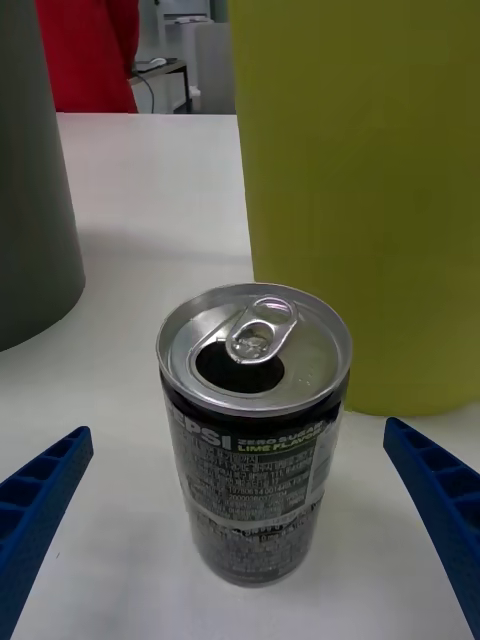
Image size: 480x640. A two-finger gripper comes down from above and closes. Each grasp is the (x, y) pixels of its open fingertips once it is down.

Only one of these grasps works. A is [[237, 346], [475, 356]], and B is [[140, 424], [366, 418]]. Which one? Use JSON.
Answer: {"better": "B", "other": "finger_hits_object"}

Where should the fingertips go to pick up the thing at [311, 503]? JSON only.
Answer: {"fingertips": [[134, 408], [373, 411]]}

